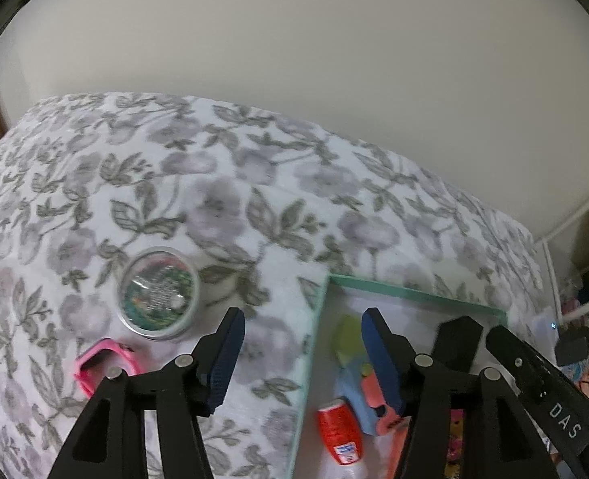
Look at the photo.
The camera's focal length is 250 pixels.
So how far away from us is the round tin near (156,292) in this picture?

about 15.4 cm

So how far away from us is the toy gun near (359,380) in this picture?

about 15.6 cm

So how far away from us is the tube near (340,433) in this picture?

about 13.3 cm

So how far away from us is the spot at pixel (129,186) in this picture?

about 22.1 cm

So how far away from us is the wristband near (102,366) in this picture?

about 13.7 cm

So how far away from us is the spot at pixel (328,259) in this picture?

about 22.6 cm

